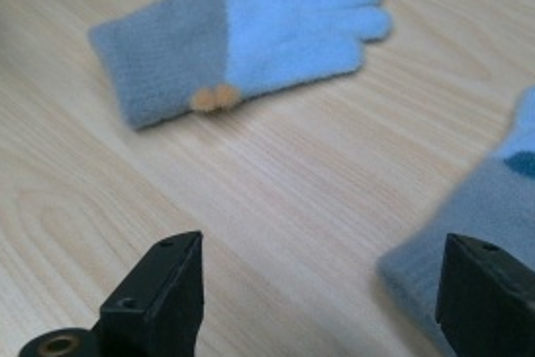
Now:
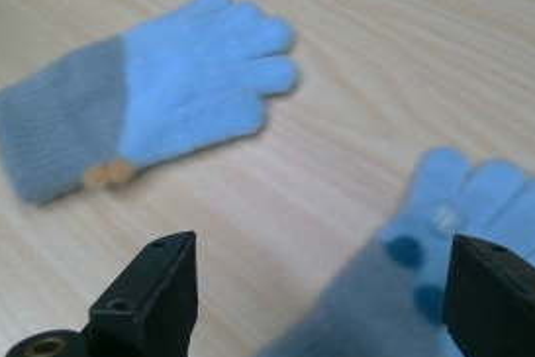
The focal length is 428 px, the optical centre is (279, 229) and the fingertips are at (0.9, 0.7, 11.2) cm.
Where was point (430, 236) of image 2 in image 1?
out of view
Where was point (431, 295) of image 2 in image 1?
out of view
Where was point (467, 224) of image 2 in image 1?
out of view
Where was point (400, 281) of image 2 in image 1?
[525, 190]
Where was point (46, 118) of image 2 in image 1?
[153, 47]
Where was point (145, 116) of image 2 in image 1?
[249, 50]
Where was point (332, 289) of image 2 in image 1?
[450, 202]
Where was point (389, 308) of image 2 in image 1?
[515, 216]
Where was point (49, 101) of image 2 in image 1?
[156, 32]
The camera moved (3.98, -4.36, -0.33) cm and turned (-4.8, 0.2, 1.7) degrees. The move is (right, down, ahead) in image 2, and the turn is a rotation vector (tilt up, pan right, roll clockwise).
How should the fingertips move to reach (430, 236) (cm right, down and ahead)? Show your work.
Same point in image 1: out of view, so can't triangulate
Estimated depth ≈ 14.9 cm
Right of the camera = (x - centre x) * depth / focal length = (430 - 279) * 14.9 / 428 = 5.3 cm
Down from the camera = (y - centre y) * depth / focal length = (236 - 229) * 14.9 / 428 = 0.2 cm
From the fingertips = (right, down, depth) - fingertips = (5.3, 0.2, 14.9) - (0.9, 0.7, 11.2) = (4.4, -0.5, 3.7) cm
Between the fingers? no
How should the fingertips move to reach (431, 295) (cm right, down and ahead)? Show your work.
Same point in image 1: out of view, so can't triangulate
Estimated depth ≈ 13.8 cm
Right of the camera = (x - centre x) * depth / focal length = (431 - 279) * 13.8 / 428 = 4.9 cm
Down from the camera = (y - centre y) * depth / focal length = (295 - 229) * 13.8 / 428 = 2.1 cm
From the fingertips = (right, down, depth) - fingertips = (4.9, 2.1, 13.8) - (0.9, 0.7, 11.2) = (4.0, 1.4, 2.6) cm
Between the fingers? no
